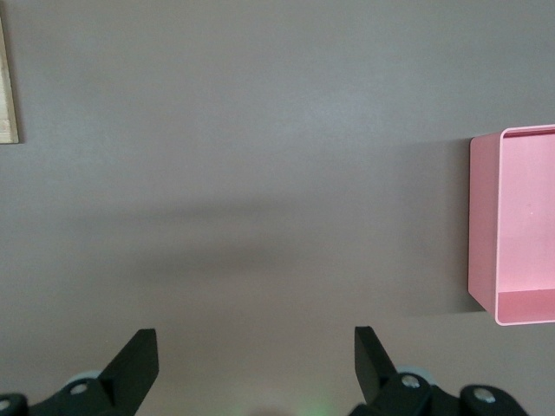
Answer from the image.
* **the spot at pixel 195,139 distance from lens:** 600 millimetres
* **the bin near 519,224 depth value:** 616 millimetres
* **the spot at pixel 439,146 observed depth:** 596 millimetres
